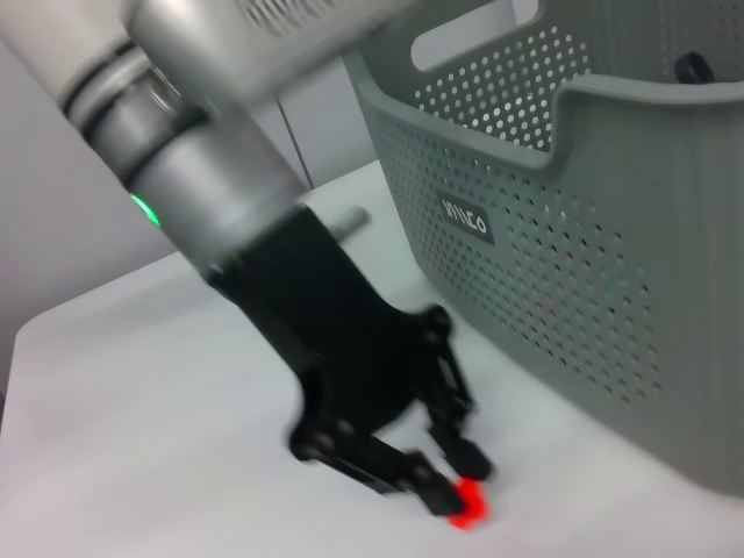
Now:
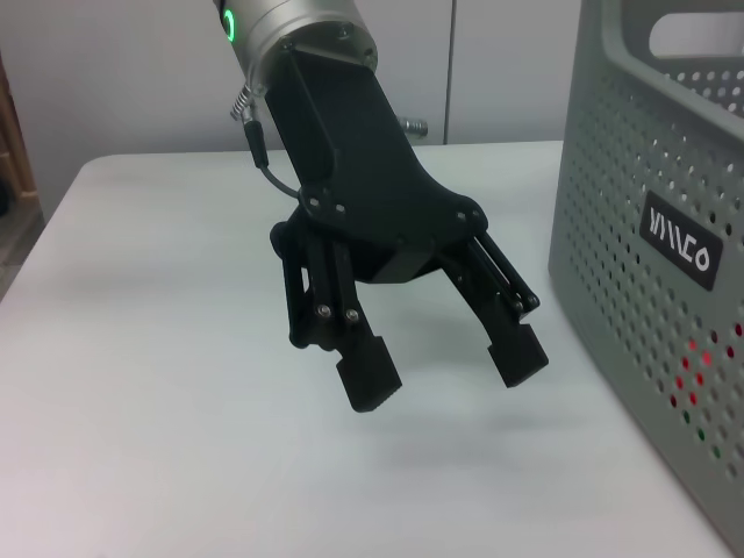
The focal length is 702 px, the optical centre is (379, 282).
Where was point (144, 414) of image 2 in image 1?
[142, 511]
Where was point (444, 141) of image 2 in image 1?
[311, 186]
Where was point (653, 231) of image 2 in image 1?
[450, 215]
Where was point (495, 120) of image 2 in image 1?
[345, 153]
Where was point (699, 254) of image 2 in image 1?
[478, 221]
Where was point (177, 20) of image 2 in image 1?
[44, 183]
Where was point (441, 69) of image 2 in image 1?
[281, 131]
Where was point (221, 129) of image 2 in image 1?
[120, 255]
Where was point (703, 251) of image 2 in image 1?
[479, 219]
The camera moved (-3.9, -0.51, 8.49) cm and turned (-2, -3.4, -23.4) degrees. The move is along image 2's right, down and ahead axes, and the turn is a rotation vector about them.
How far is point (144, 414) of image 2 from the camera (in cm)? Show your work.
Same point in image 1: (142, 511)
Lens distortion: small
With the camera's turn undone = (142, 511) rotated by (2, 3.4, 23.4) degrees = (124, 379)
Disparity in y = 379 - 414 = -35 px
Pixels from centre = 379 - 282 = 97 px
Depth = (focal length * move down - pixels from centre * move ahead) / disparity = (702 * (-0.51) - 97 * 8.49) / (-35) = (-358.02 - 823.53) / (-35) = -1181.55 / (-35) = 33.8 cm
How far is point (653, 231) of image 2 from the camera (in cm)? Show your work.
Same point in image 1: (450, 215)
Lens distortion: small
With the camera's turn undone = (450, 215) rotated by (2, 3.4, 23.4) degrees = (518, 233)
Disparity in x = 518 - 653 = -135 px
Pixels from centre = 518 - 379 = 139 px
Depth = (focal length * move right - pixels from centre * move ahead) / disparity = (702 * (-3.9) - 139 * 8.49) / (-135) = (-2737.8 - 1180.11) / (-135) = -3917.91 / (-135) = 29.0 cm
